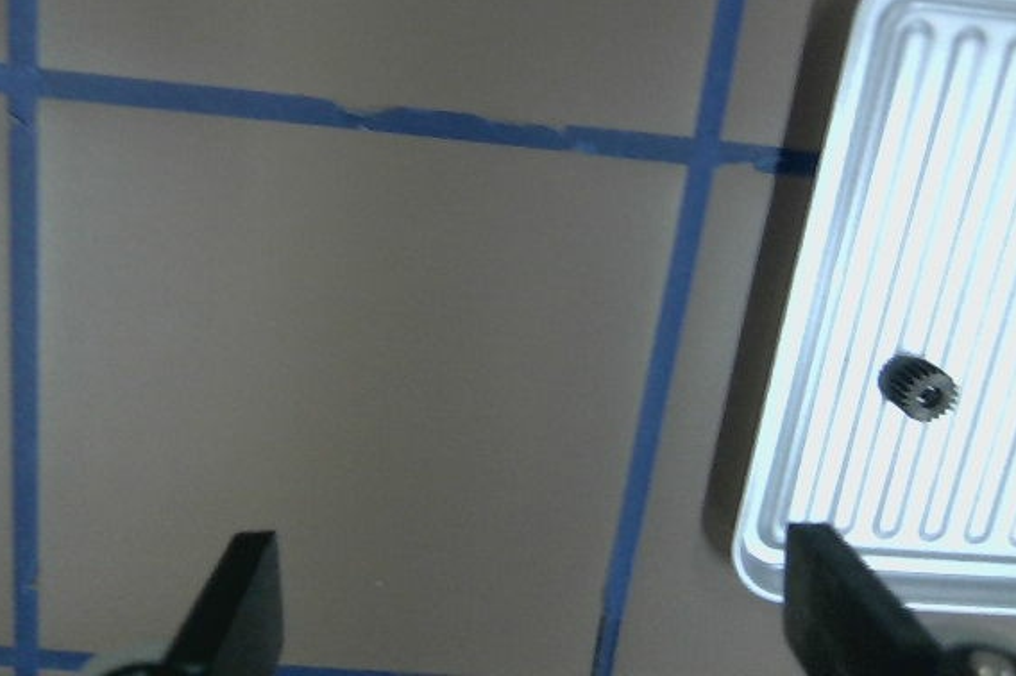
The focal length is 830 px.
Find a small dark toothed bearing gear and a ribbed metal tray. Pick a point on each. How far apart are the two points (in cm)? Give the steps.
Small dark toothed bearing gear: pixel (913, 381), depth ≈ 31.8 cm
Ribbed metal tray: pixel (916, 254), depth ≈ 31.5 cm
Gap in the image plane ≈ 4.9 cm
Depth gap = 31.8 − 31.5 = 0.3 cm
Straight-line distance = √(gap in the image plane² + depth gap²) = √(4.9² + 0.3²) = 4.9 cm
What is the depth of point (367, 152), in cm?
29.7
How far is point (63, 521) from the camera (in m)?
0.331
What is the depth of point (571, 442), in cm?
33.1
